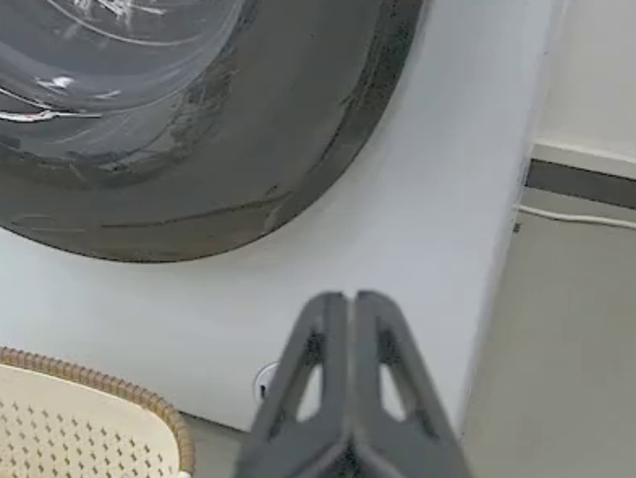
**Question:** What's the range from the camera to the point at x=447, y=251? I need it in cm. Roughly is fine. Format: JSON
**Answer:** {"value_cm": 51}

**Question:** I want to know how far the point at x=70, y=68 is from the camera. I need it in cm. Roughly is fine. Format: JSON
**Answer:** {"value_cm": 56}

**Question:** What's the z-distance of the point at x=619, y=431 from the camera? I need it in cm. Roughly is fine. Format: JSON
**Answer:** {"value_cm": 76}

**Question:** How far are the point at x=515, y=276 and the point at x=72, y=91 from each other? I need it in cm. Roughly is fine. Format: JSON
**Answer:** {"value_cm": 58}

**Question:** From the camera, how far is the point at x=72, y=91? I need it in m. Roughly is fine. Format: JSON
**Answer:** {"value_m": 0.55}

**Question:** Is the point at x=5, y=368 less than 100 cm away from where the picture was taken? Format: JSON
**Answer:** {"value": true}

